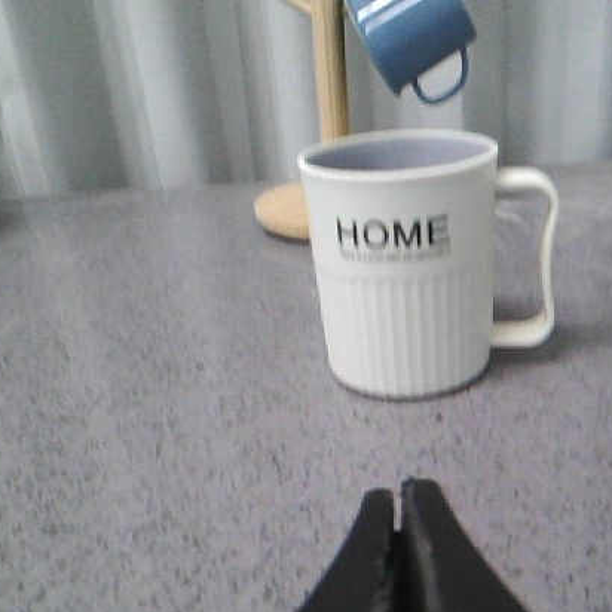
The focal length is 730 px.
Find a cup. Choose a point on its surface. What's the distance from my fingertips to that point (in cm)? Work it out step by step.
Where the fingertips would meet: at (404, 538), depth ~ 11.7 cm
Cup: at (401, 201), depth ~ 25.9 cm
Ahead = object depth - fingertip depth = 25.9 - 11.7 = 14.2 cm
Right of the fingertips ~ 0.0 cm
Down from the fingertips ~ -8.2 cm
Distance = sqrt(ahead**2 + right**2 + down**2) = sqrt(14.2**2 + 0.0**2 + (-8.2)**2) = 16.4 cm
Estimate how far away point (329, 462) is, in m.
0.271
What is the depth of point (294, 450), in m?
0.279
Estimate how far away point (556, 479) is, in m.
0.253
